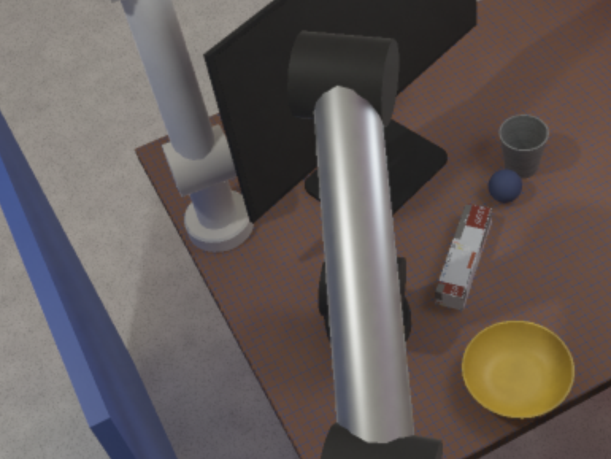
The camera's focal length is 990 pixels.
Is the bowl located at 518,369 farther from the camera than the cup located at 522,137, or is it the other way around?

The cup

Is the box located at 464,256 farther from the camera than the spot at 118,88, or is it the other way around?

The spot at 118,88

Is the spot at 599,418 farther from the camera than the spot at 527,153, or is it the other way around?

The spot at 599,418

